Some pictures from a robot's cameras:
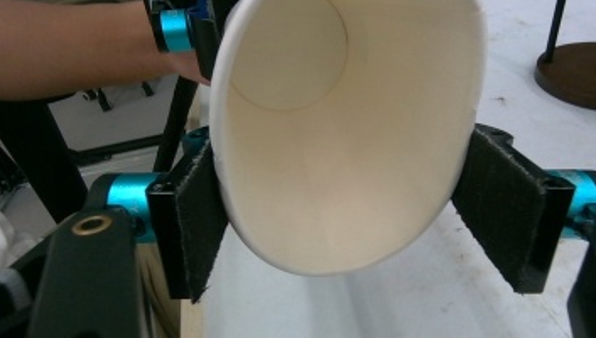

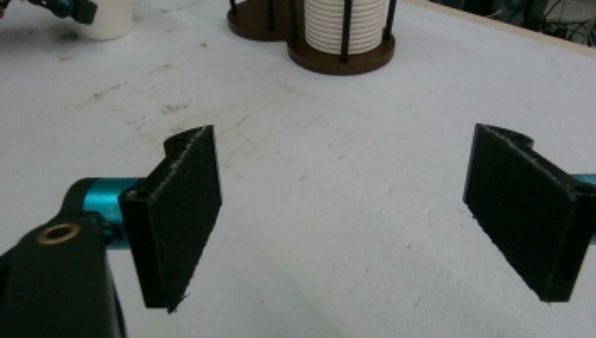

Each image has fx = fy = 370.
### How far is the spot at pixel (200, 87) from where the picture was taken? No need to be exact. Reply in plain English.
Roughly 13 in.

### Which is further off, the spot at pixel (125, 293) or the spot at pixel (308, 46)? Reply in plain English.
The spot at pixel (308, 46).

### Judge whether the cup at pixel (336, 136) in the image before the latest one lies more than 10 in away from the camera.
No

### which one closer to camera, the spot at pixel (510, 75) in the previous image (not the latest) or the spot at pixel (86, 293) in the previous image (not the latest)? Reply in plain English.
The spot at pixel (86, 293) in the previous image (not the latest) is closer.

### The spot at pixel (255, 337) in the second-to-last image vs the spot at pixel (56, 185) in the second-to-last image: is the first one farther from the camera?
No

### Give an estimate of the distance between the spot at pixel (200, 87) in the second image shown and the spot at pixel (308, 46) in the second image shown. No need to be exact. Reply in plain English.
Roughly 4 in in a straight line.

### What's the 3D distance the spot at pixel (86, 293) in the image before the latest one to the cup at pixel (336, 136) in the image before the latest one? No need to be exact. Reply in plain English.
roughly 4 in

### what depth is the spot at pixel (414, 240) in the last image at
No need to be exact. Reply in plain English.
I'd estimate 8 in.

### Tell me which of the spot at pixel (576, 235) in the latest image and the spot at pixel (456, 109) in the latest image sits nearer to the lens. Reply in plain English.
Should be the spot at pixel (576, 235) in the latest image.

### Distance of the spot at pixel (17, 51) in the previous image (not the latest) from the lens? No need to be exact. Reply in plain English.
11 in from the camera.

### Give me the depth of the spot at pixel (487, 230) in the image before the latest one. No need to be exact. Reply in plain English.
4 in, roughly.

